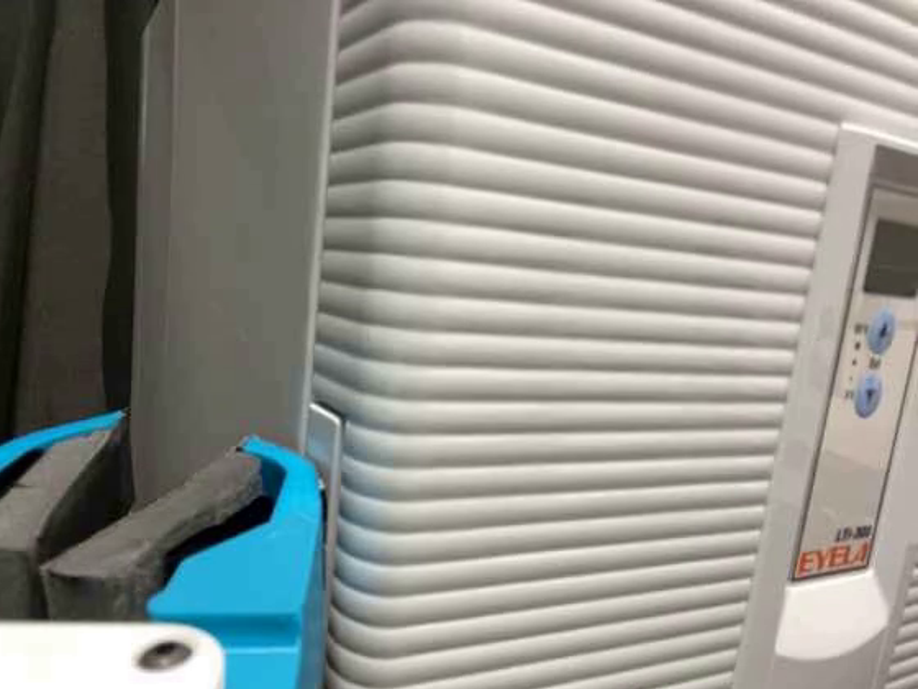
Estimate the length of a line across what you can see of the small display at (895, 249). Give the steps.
Actual size ≈ 1.9 cm
Edge pixels: (889, 293), (899, 224)
Size in the image = √((899 - 889)² + (293 - 224)²) = 70 px
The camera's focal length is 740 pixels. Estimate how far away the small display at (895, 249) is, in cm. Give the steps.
Depth = focal length × actual size / size in the image = 740 × 1.9 / 70 = 20.1 cm
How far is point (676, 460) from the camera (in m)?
0.181
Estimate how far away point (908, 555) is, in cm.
24.2
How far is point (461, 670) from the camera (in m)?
0.165
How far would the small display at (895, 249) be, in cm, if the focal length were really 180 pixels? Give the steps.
Depth = focal length × actual size / size in the image = 180 × 1.9 / 70 = 4.9 cm
